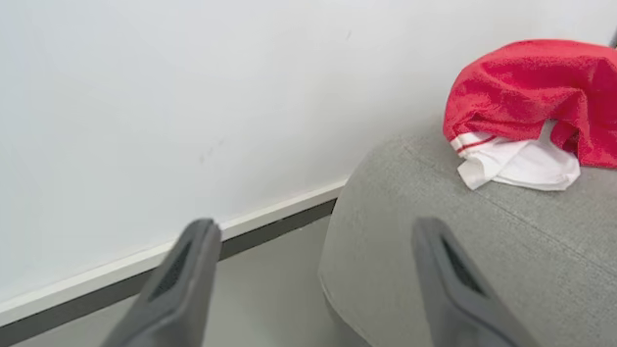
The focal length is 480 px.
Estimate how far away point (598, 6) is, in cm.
128.4
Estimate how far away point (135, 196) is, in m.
0.596
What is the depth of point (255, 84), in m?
0.630
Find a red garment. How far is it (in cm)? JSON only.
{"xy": [576, 83], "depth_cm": 42.9}
